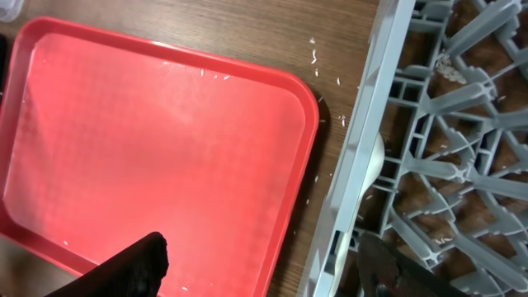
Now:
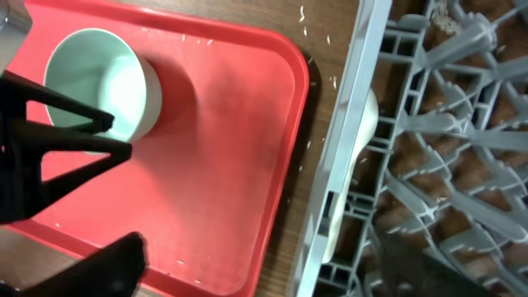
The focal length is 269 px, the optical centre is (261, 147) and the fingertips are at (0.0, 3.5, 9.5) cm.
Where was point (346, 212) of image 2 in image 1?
[351, 248]
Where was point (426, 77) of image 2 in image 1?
[430, 121]
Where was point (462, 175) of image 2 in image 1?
[465, 218]
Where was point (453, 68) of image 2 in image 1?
[456, 115]
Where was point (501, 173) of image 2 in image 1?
[504, 218]
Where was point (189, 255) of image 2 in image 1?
[192, 281]
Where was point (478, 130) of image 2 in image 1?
[481, 175]
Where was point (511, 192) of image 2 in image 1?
[515, 238]
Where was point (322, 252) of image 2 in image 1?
[328, 290]
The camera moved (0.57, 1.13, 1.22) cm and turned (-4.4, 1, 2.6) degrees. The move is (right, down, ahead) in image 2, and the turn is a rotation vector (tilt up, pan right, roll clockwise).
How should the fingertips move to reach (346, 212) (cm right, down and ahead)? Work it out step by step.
Match in image 1: (351, 248)
Lens distortion: small
With the camera's turn undone = (351, 248) rotated by (4.4, -1, -2.6) degrees = (348, 221)
Shift in y = 221 - 212 = 9 px, too small to triangulate
Estimated depth ≈ 24.6 cm
Right of the camera = (x - centre x) · depth / focal length = (346 - 261) · 24.6 / 269 = 7.8 cm
Down from the camera = (y - centre y) · depth / focal length = (212 - 147) · 24.6 / 269 = 5.9 cm
Offset = (right, down, depth) - fingertips = (7.8, 5.9, 24.6) - (0.0, 3.5, 9.5) = (7.8, 2.4, 15.1) cm
Is that point where the fingertips would close? no
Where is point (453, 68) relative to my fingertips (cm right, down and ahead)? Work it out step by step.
Match in image 1: (456, 115)
Lens distortion: small
With the camera's turn undone = (456, 115) rotated by (4.4, -1, -2.6) degrees = (449, 86)
Shift in y = 86 - 68 = 18 px
Pixels from centre = 86 - 147 = -61 px
Depth = (focal length · move down - pixels from centre · move ahead) / shift = (269 · 1.13 - (-61) · 1.22) / 18 = (303.97 - (-74.42)) / 18 = 378.39 / 18 = 21.0 cm
Right of the camera ≈ 15.2 cm
Down from the camera ≈ -6.3 cm
Offset = (right, down, depth) - fingertips = (15.2, -6.3, 21.0) - (0.0, 3.5, 9.5) = (15.2, -9.8, 11.5) cm
Is that point where the fingertips would close? no
